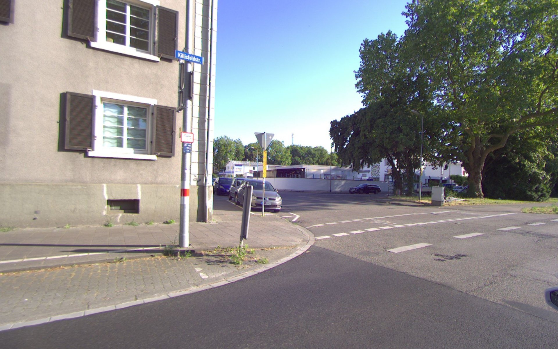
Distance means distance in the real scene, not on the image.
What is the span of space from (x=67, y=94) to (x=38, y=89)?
0.60 meters

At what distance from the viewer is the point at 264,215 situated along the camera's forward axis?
1090 centimetres

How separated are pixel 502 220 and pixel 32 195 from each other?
15.7 m

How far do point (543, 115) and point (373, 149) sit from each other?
17566 millimetres

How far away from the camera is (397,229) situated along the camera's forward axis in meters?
8.72

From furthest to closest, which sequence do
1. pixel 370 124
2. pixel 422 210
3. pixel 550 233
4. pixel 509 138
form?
pixel 509 138 > pixel 370 124 > pixel 422 210 > pixel 550 233

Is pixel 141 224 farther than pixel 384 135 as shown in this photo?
No

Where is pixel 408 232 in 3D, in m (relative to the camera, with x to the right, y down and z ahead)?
(3.61, 1.54, 8.12)

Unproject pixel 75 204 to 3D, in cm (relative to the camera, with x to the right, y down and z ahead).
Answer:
(-536, 69, 747)

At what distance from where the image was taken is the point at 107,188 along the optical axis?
310 inches

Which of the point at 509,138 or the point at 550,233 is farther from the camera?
the point at 509,138

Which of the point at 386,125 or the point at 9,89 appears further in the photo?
the point at 386,125

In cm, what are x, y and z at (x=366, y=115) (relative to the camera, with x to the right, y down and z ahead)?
(747, -512, 2492)

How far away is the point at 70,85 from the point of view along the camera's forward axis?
7451 millimetres

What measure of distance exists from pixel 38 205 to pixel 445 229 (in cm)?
1127

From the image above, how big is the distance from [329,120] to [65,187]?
26.1 metres

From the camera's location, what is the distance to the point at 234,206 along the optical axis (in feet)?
45.8

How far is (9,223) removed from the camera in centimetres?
686

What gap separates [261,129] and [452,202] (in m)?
16.6

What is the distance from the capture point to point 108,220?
25.8 ft

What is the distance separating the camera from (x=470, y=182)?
27.6 metres

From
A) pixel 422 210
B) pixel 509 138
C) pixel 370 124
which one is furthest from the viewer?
pixel 509 138

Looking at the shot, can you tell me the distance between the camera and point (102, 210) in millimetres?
7799
